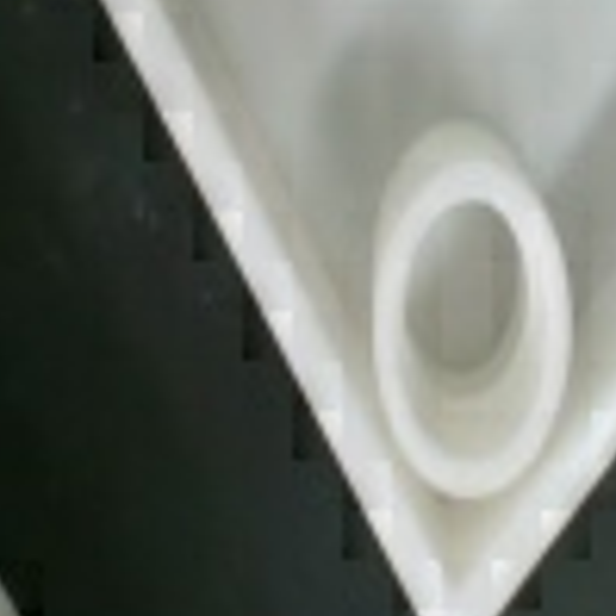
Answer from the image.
> Please estimate how far the spot at column 301, row 370 lies from the spot at column 189, row 295. Answer in centimetres. Roughly is fine.
4
> For this image, determine the depth of the spot at column 189, row 295. Answer in centimetres. Roughly is fine.
18
> In this picture, how far from the camera is the spot at column 196, row 121 (centimetres)? Roughly is fine.
14
> Determine whether the spot at column 108, row 426 is positioned at a distance of less than 7 centimeters from the camera. Return a boolean.
false
> The spot at column 332, row 594 is how far from the camera (centimetres)? Roughly is fine.
19
> how far away is the spot at column 171, row 71 from the camera in this shot
Answer in centimetres. Roughly is fine.
14
> Work out how far the spot at column 507, row 177 is from the camera's viewpoint. Answer in centimetres. Roughly is fine.
14
> How far away does the spot at column 301, row 370 sit from the point where this was shot (centimetres)? Roughly is fine.
14
